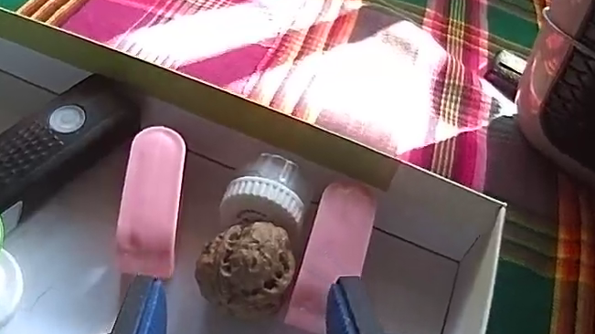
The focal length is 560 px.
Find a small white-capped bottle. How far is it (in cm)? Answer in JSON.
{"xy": [266, 190], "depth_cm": 16.7}
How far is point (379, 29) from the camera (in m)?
0.278
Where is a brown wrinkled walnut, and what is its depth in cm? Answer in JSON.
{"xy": [248, 258], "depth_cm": 15.2}
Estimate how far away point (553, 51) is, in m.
0.198
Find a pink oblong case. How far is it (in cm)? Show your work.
Pixel: (152, 199)
Endpoints: (120, 199), (179, 205)
Size in the image = √((179 − 120)² + (205 − 199)²) = 59 px
Physical size ≈ 1.8 cm
Depth = focal length × physical size ÷ size in the image = 560 × 1.8 ÷ 59 = 17.1 cm
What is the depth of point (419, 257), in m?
0.186
